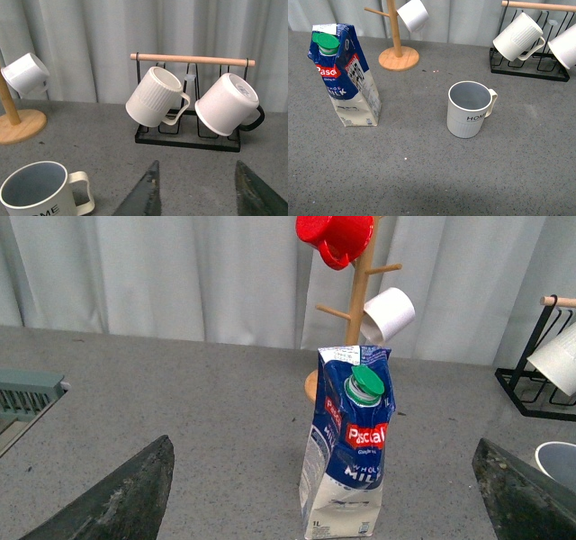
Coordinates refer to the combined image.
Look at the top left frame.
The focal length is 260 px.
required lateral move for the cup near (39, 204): left
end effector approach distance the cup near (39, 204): 0.132 m
